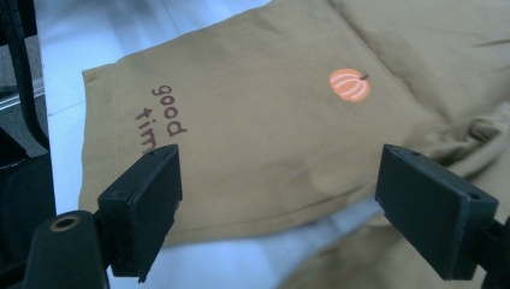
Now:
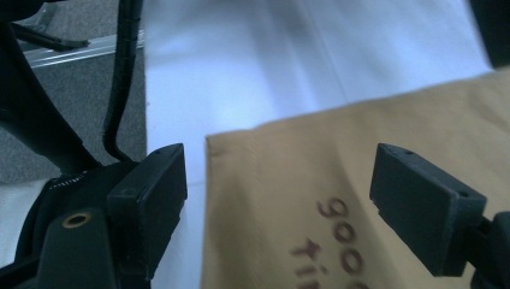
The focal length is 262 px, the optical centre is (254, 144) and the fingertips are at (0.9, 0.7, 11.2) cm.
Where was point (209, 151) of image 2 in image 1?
[85, 80]
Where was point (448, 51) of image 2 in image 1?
out of view
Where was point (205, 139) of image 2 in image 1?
[81, 74]
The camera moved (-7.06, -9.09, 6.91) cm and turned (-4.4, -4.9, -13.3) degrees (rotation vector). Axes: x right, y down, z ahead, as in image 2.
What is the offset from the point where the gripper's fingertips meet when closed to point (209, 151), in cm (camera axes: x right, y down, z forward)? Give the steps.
Same point in image 1: (85, 80)
Lens distortion: small
With the camera's turn undone = (85, 80) rotated by (4.4, 4.9, 13.3) degrees = (132, 28)
Disparity in y = 28 − 151 = -123 px
Pixels from centre = 28 − 144 = -116 px
Depth = (focal length × move down − pixels from centre × move ahead) ÷ disparity = (262 × (-9.09) − (-116) × 6.91) ÷ (-123) = (-2381.58 − (-801.56)) ÷ (-123) = -1580.02 ÷ (-123) = 12.8 cm
Right of the camera = (x − centre x) × depth ÷ focal length = (209 − 254) × 12.8 ÷ 262 = -2.2 cm
Down from the camera = (y − centre y) × depth ÷ focal length = (151 − 144) × 12.8 ÷ 262 = 0.3 cm
From the fingertips = (right, down, depth) − fingertips = (-2.2, 0.3, 12.8) − (0.9, 0.7, 11.2) = (-3.1, -0.4, 1.6) cm
Between the fingers? no
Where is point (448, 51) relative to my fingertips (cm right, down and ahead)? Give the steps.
Same point in image 1: out of view, so can't triangulate
Depth by eye ≈ 15.2 cm
Right of the camera = (x − centre x) × depth ÷ focal length = (448 − 254) × 15.2 ÷ 262 = 11.3 cm
Down from the camera = (y − centre y) × depth ÷ focal length = (51 − 144) × 15.2 ÷ 262 = -5.4 cm
From the fingertips = (right, down, depth) − fingertips = (11.3, -5.4, 15.2) − (0.9, 0.7, 11.2) = (10.4, -6.1, 4.0) cm
Between the fingers? no
